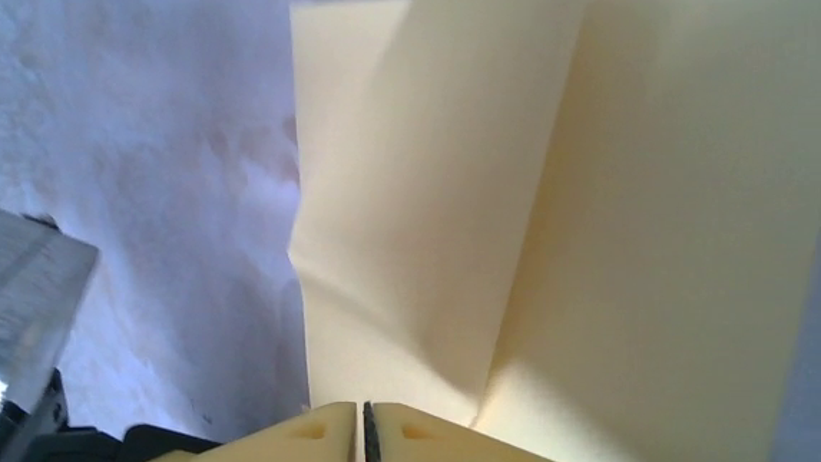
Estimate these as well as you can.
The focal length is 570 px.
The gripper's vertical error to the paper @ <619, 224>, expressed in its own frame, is 3.5 centimeters up.
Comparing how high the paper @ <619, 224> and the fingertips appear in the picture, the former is higher.
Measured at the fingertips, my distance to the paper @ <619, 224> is 5.2 centimeters.
